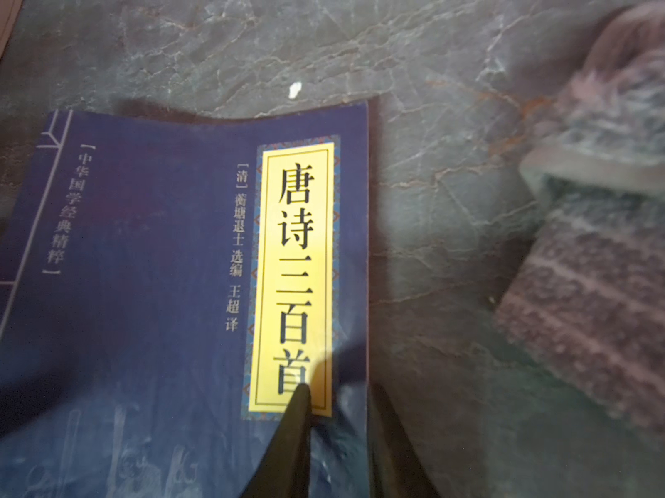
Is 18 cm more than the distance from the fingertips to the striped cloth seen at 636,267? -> Yes.
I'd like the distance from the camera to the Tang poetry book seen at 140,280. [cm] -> About 11.6 cm.
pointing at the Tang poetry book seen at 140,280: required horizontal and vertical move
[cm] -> Left 8.3 cm, up 2.4 cm.
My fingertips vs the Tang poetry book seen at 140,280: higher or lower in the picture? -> Lower.
